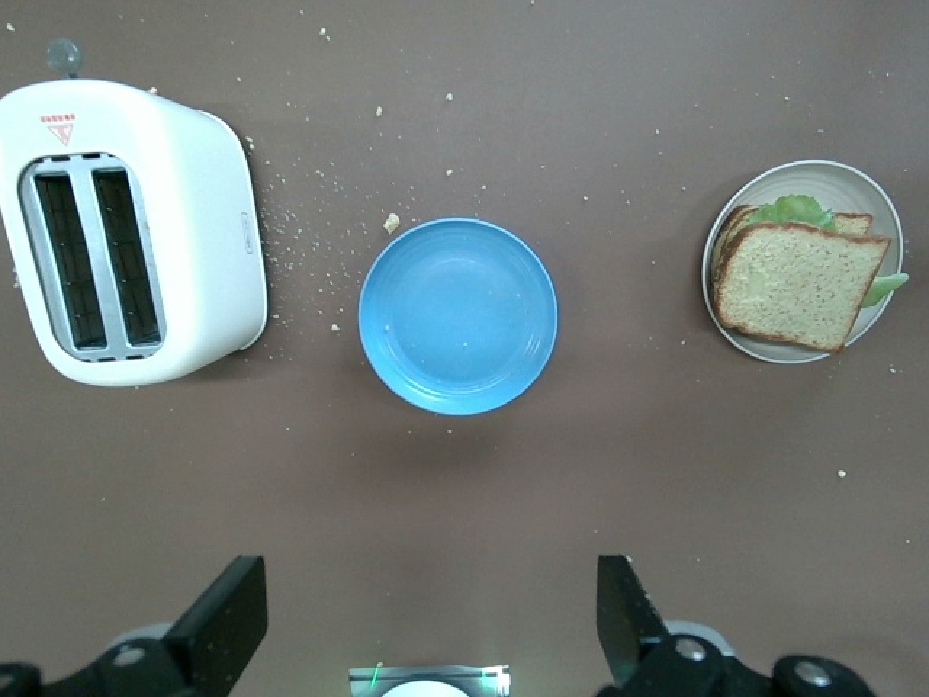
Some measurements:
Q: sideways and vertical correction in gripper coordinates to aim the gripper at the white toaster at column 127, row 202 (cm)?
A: left: 25.1, then up: 15.5
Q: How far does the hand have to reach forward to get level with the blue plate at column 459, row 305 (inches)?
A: 16.5
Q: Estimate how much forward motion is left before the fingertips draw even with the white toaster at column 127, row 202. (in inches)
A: 10.8
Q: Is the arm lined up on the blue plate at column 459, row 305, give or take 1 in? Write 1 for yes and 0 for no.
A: 0
